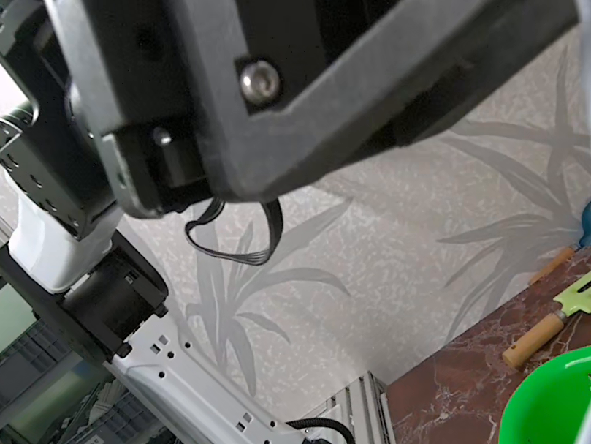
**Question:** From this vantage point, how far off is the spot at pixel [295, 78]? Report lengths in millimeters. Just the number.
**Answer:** 99

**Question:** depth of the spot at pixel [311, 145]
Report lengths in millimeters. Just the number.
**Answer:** 91

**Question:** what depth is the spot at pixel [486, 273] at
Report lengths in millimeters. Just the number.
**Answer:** 757

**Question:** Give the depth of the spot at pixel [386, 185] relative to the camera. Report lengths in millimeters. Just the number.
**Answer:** 733

